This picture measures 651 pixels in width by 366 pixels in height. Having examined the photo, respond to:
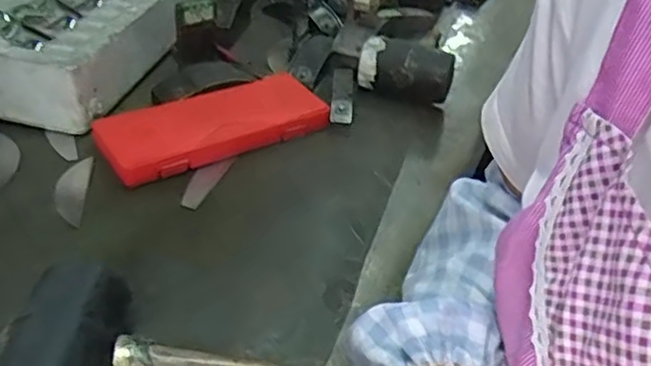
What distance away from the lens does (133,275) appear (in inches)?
20.72

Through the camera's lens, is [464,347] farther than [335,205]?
No

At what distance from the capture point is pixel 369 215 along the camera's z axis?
26.11 inches

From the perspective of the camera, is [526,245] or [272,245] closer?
[526,245]

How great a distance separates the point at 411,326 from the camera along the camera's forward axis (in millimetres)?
321

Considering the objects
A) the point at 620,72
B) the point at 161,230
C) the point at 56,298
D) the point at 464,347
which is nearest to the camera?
the point at 620,72

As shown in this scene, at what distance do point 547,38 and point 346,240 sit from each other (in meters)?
0.35

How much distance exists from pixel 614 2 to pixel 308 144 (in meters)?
0.52

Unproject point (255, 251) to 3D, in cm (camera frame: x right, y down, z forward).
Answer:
(-6.5, 6.4, 59.1)

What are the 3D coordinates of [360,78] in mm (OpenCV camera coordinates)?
(46, -138, 836)

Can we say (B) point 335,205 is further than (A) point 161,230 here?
Yes

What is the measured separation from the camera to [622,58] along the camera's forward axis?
246 mm

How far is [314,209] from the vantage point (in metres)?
0.66

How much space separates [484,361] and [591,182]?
0.11 meters

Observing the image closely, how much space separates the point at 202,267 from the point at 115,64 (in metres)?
0.32

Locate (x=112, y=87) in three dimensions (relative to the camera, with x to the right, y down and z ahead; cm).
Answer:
(-25.3, -11.3, 75.6)

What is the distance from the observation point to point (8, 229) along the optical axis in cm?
60.4

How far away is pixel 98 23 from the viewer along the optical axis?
0.75 metres

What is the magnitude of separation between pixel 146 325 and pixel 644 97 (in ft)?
1.29

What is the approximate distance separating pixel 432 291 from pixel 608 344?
0.528 feet

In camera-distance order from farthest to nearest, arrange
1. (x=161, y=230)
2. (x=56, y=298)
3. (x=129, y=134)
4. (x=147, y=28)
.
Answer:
(x=147, y=28), (x=129, y=134), (x=161, y=230), (x=56, y=298)

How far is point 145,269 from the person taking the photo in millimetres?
539

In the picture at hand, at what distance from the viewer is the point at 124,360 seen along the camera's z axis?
1.445 ft
